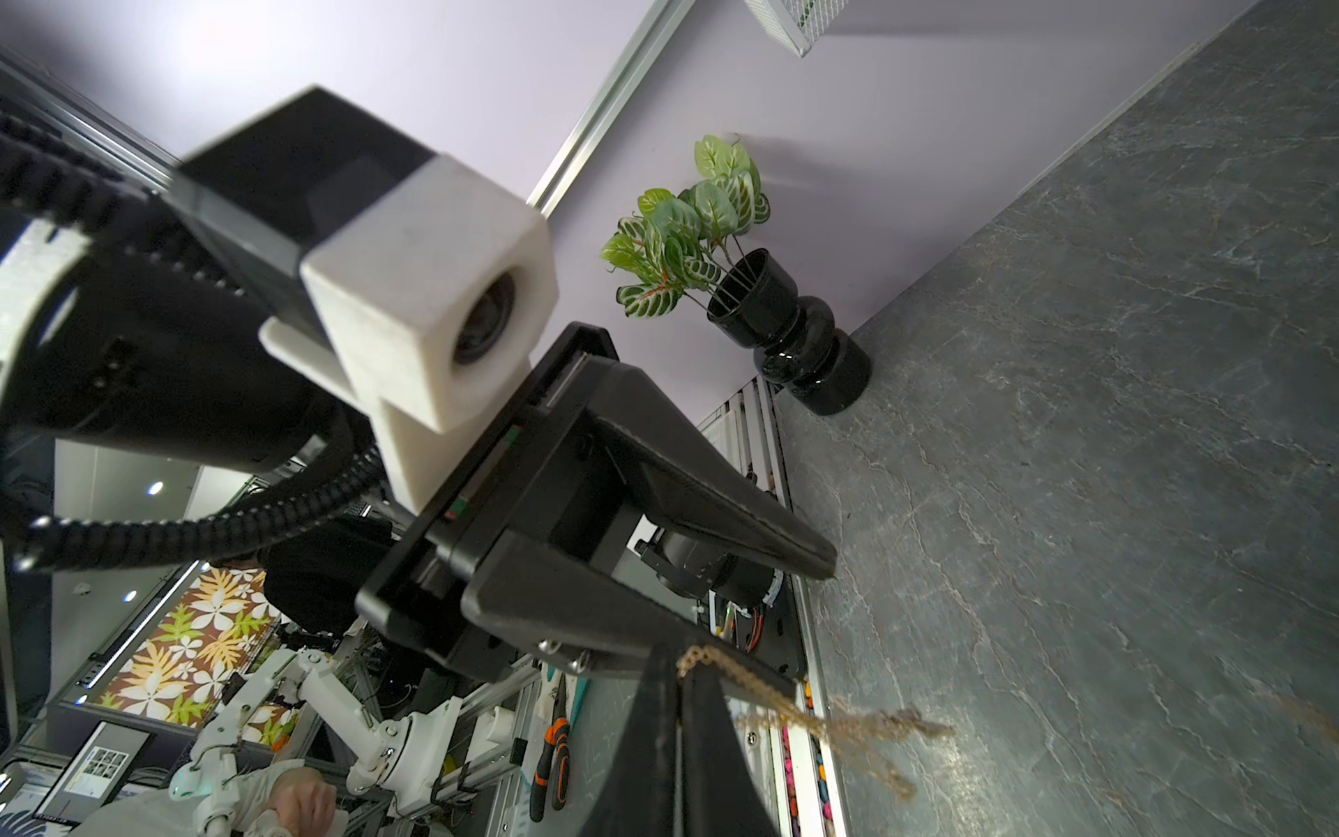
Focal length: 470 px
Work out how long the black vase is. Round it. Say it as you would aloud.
Twenty centimetres
